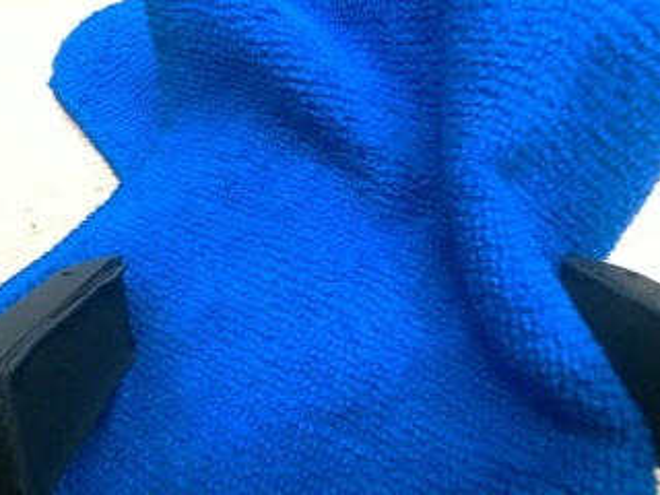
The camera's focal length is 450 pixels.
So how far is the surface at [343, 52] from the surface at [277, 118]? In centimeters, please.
2.0 centimetres
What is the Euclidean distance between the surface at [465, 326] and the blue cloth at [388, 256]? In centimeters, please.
2.0 centimetres
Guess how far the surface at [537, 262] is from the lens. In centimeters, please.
8.1 centimetres
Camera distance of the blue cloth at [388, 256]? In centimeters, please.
9.4 centimetres
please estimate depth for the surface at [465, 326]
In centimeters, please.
8.7 centimetres
